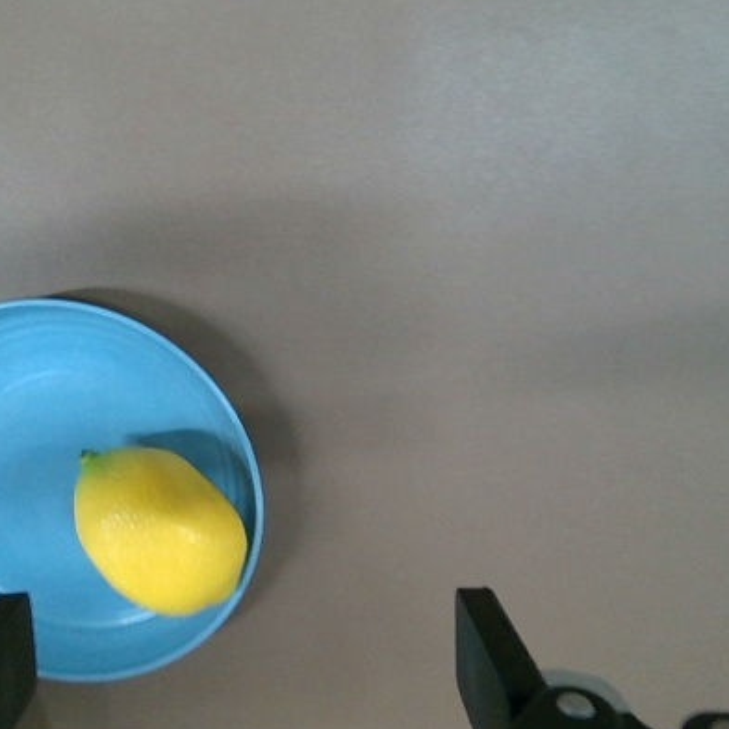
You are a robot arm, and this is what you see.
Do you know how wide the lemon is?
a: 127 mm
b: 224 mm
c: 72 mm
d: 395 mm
c: 72 mm
